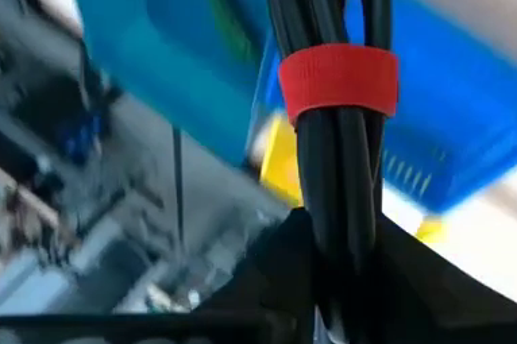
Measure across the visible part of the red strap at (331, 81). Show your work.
Physical span: about 2.4 cm
Opposite edges: (280, 85), (398, 77)
Span in pixels = sqrt((398 - 280)^2 + (85 - 77)^2) = 118 px
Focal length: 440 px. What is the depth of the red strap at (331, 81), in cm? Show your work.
Depth = focal length * physical span / span in pixels = 440 * 2.4 / 118 = 8.9 cm
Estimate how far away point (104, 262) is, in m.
3.363
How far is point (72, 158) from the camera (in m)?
3.151
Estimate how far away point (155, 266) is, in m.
3.435
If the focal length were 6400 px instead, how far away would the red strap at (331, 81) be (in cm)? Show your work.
Depth = focal length * physical span / span in pixels = 6400 * 2.4 / 118 = 130.2 cm
